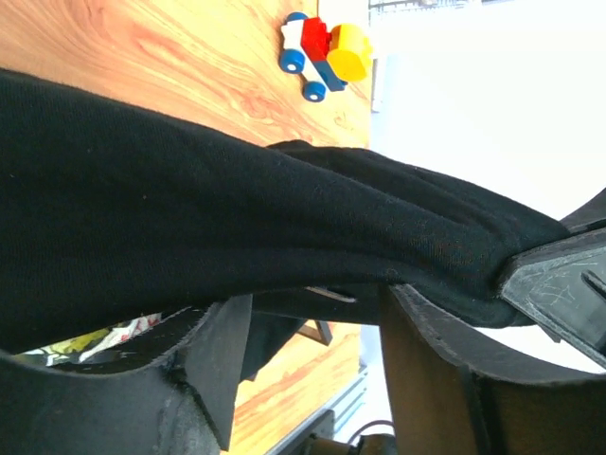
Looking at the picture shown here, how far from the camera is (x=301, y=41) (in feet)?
1.432

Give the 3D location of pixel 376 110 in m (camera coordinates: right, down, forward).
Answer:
(0.146, -0.232, 0.808)

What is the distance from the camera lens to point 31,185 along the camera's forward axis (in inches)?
4.21

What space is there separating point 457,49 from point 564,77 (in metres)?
0.196

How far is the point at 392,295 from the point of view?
0.377ft

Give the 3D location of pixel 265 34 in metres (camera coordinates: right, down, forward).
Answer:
(-0.038, -0.199, 0.424)

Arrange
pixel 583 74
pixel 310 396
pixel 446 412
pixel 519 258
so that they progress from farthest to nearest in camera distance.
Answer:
pixel 583 74
pixel 310 396
pixel 519 258
pixel 446 412

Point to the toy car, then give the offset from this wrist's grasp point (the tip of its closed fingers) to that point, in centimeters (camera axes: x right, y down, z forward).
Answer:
(323, 52), offset (1.8, -20.9, 29.6)

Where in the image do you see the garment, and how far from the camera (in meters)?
(146, 218), 0.114 meters

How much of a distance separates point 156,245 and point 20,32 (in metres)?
0.171

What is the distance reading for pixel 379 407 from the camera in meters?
0.810

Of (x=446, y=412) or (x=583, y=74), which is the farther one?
(x=583, y=74)

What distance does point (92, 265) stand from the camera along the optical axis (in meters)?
0.114

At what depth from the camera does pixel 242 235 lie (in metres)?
0.119

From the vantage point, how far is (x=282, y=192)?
0.115 metres

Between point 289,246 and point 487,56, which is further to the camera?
point 487,56

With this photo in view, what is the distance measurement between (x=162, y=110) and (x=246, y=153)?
21.1 cm

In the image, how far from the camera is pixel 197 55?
0.329m

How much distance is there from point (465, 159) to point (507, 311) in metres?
0.676
